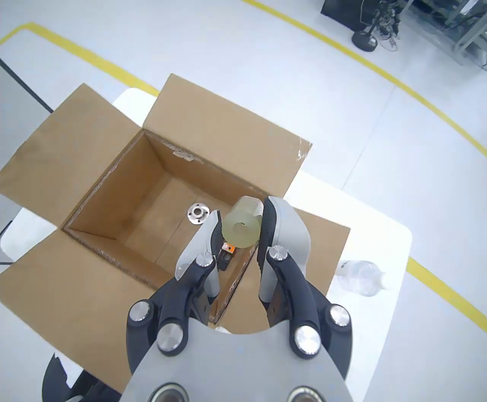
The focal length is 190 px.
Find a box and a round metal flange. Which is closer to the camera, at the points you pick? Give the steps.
Box: at (117, 186), depth ≈ 36.3 cm
Round metal flange: at (198, 211), depth ≈ 47.2 cm
Comparison: 36.3 < 47.2
Closer: box
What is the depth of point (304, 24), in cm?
163.4
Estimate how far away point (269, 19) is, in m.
1.602
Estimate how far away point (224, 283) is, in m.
0.432
